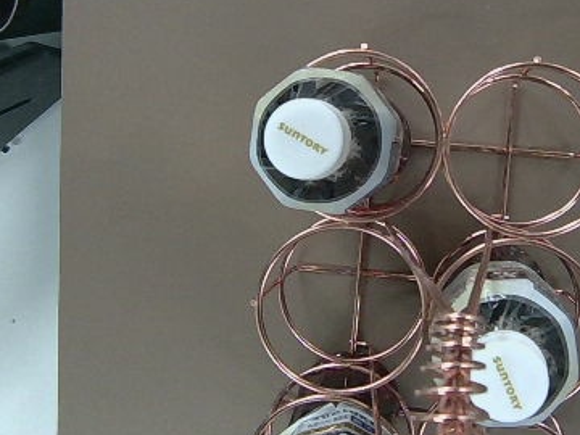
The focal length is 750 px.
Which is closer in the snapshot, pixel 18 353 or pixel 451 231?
pixel 451 231

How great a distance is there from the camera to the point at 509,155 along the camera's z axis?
46.3 cm

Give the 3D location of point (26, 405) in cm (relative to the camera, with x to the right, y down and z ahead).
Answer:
(-20.6, 14.7, 63.0)

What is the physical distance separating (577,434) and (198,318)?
255mm

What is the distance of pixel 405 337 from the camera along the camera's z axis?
0.476m

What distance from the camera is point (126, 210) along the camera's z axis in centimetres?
51.0

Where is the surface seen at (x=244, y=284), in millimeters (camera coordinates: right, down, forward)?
(-29, 43, 502)

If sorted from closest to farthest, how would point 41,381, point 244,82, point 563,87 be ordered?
point 563,87 → point 244,82 → point 41,381

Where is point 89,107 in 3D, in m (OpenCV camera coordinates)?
(-0.131, -0.073, 0.509)

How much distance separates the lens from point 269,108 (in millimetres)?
302

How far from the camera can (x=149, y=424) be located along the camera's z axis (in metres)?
0.519

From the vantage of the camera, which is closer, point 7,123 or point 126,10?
point 126,10

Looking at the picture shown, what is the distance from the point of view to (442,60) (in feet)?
1.537

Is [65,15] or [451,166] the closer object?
[451,166]

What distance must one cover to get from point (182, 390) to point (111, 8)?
0.255 meters

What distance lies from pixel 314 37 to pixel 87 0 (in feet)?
0.501

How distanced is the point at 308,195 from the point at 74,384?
0.290 m

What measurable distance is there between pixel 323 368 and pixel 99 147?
20.7cm

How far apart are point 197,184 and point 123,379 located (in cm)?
13.8

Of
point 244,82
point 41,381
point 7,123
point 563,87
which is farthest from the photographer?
point 41,381

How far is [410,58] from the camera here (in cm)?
47.2

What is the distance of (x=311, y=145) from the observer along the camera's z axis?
0.277 metres

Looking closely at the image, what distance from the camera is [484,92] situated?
466mm
